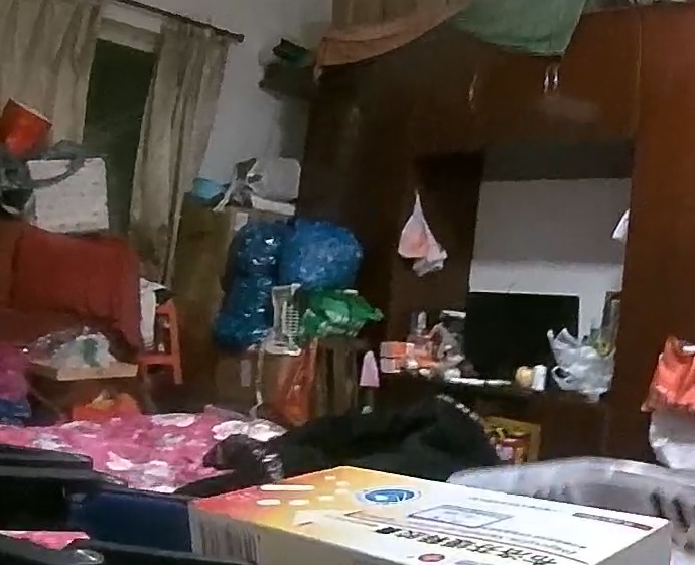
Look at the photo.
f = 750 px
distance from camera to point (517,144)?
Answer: In this image, the depth of point (517,144) is roughly 313.3 cm.
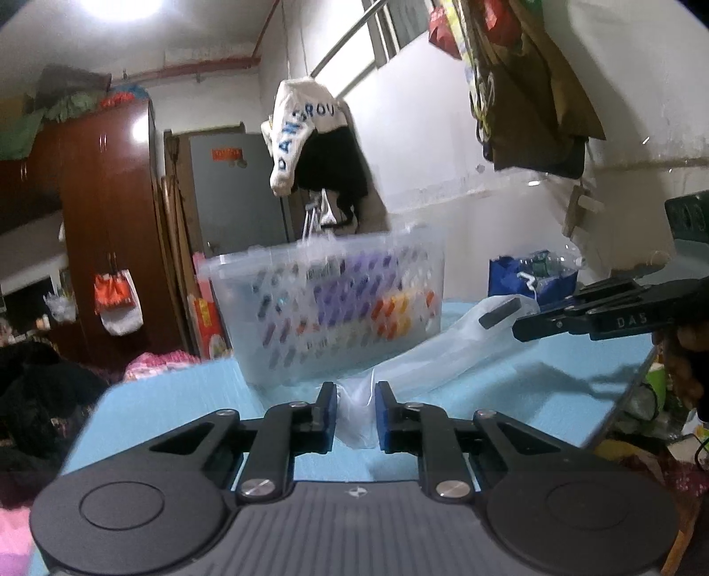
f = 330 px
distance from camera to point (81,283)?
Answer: In this image, the depth of point (81,283) is roughly 181.6 cm.
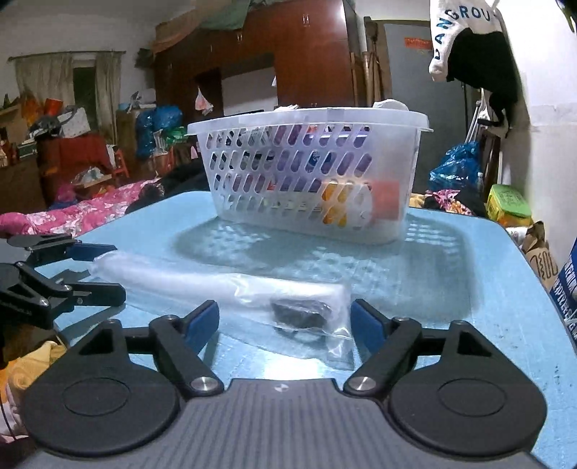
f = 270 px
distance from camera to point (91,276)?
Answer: In this image, the depth of point (91,276) is roughly 23.3 cm.
